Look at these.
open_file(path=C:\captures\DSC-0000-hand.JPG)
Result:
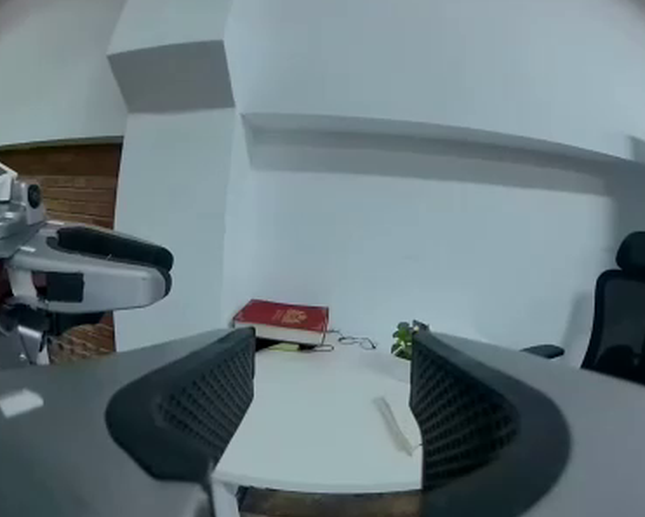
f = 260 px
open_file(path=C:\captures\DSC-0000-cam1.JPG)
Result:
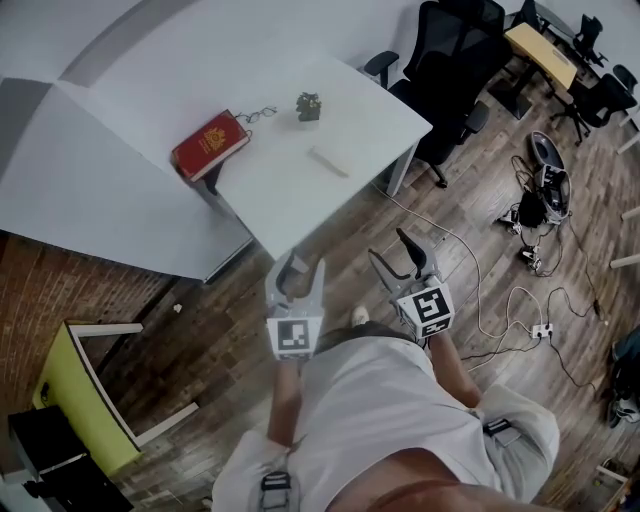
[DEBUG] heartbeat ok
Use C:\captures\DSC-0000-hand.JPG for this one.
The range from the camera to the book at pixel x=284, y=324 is 30.4 inches.
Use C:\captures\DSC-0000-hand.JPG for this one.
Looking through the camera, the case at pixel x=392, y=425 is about 18.5 inches away.
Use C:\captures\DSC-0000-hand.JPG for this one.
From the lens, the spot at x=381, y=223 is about 34.5 inches away.
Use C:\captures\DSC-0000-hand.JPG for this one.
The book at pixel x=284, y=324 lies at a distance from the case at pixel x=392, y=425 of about 16.0 inches.
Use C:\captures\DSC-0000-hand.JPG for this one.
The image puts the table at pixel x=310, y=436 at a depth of 17.8 inches.
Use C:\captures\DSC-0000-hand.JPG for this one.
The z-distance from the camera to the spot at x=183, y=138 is 26.8 inches.
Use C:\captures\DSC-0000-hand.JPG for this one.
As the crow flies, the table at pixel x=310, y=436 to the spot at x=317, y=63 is 36.7 inches.
